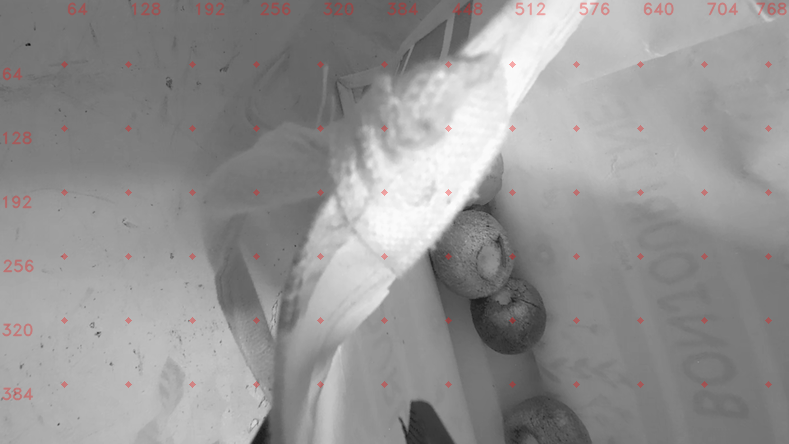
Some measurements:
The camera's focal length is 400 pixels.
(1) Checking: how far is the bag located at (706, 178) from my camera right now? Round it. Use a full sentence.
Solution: The camera is separated from the bag located at (706, 178) by 21 centimeters.
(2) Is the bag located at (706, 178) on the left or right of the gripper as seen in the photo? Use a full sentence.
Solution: In the photo, the bag located at (706, 178) is found to the right of the gripper.
